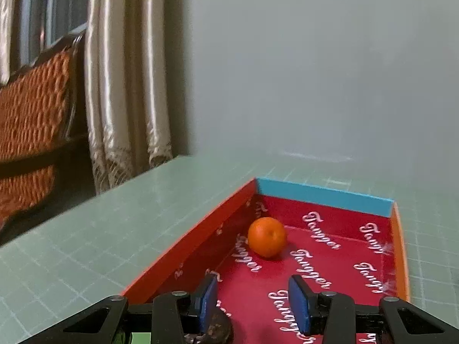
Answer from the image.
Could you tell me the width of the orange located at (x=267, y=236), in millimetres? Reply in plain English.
From the image, the width of the orange located at (x=267, y=236) is estimated at 39 millimetres.
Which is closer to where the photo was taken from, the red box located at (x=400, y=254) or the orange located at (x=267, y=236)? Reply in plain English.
Weighing the red box located at (x=400, y=254) against the orange located at (x=267, y=236) for camera distance, the nearer is the red box.
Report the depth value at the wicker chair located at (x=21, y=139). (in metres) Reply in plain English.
Relative to the camera, the wicker chair located at (x=21, y=139) sits at a depth of 0.772 metres.
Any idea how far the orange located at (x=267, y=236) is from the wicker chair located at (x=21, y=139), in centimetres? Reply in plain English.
The vector from the orange located at (x=267, y=236) to the wicker chair located at (x=21, y=139) has a length of 104.6 centimetres.
